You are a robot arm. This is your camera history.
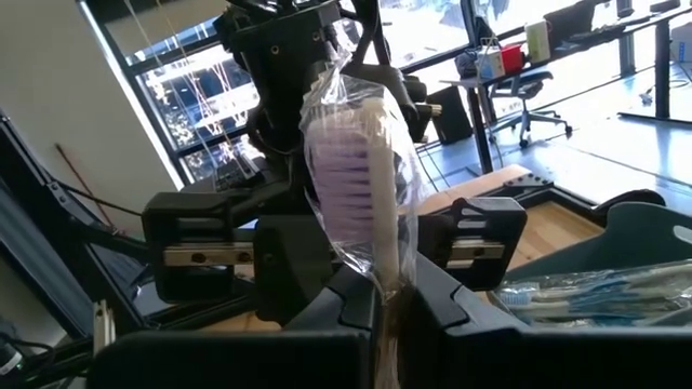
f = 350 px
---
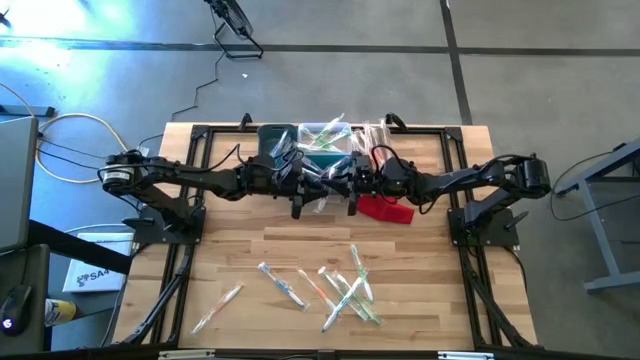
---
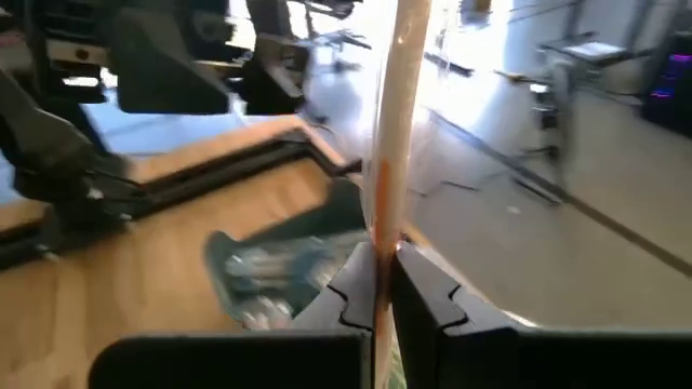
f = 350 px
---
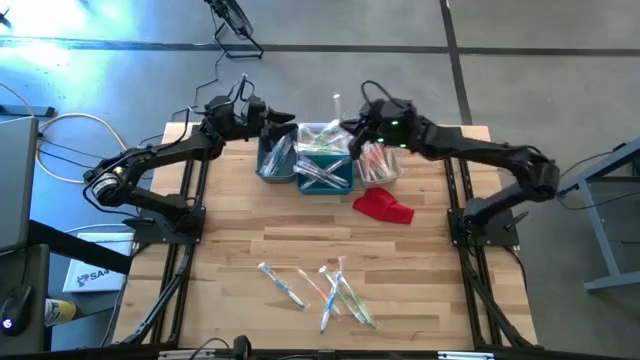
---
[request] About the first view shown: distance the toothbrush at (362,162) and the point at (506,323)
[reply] 4 cm
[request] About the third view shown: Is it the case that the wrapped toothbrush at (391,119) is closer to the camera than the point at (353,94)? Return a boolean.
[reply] True
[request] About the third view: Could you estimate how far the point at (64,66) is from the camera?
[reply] 20 cm
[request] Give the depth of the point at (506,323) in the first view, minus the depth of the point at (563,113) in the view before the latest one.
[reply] -154 cm
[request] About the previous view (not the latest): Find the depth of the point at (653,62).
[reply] 216 cm
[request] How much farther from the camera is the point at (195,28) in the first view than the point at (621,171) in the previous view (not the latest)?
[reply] 113 cm
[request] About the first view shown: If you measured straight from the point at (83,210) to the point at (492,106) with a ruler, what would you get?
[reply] 353 cm
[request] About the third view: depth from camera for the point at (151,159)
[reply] 67 cm
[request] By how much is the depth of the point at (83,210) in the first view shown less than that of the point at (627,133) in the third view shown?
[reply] 162 cm
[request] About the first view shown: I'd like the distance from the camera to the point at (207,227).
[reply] 16 cm
